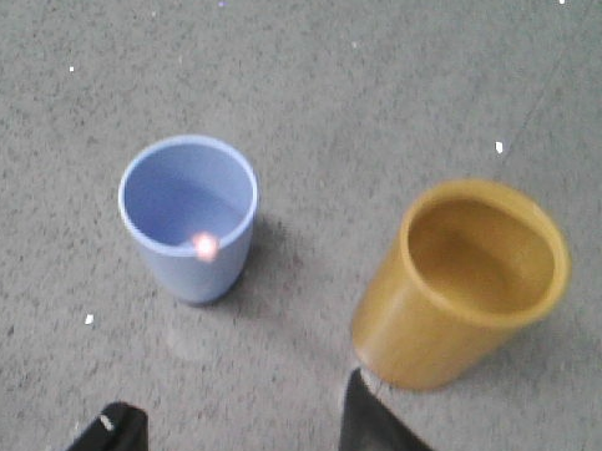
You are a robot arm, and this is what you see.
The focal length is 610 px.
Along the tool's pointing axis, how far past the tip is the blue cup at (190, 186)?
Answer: Approx. 0.284 metres.
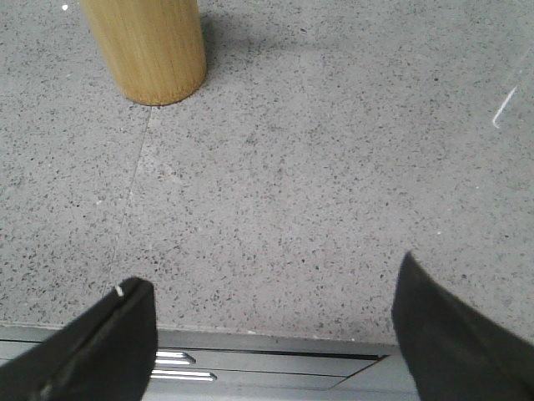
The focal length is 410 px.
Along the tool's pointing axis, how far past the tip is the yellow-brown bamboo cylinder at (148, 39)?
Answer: Approx. 0.202 metres.
